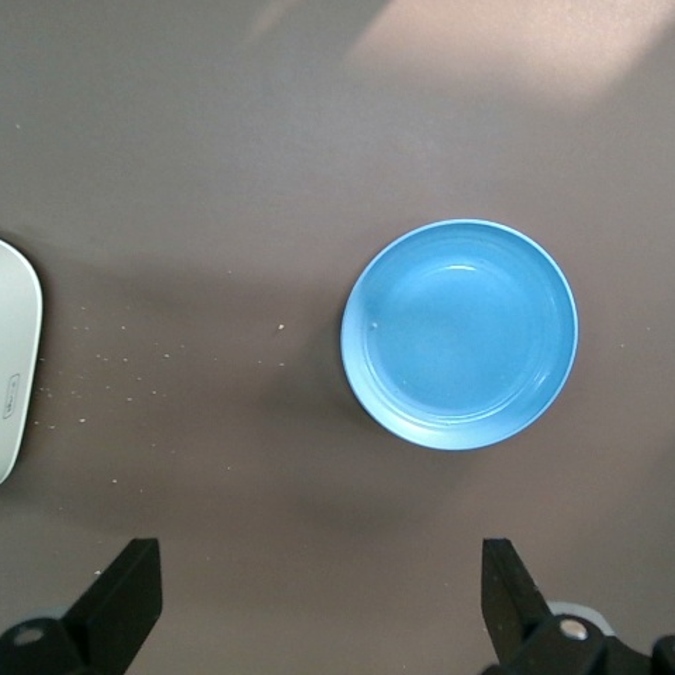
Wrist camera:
**Question:** Would a 40 centimeters slot accommodate the blue plate widthwise? Answer in JSON.
**Answer:** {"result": true}

**Question:** How far does the camera sit from the blue plate (centimeters)? Answer in JSON.
**Answer:** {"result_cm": 47.1}

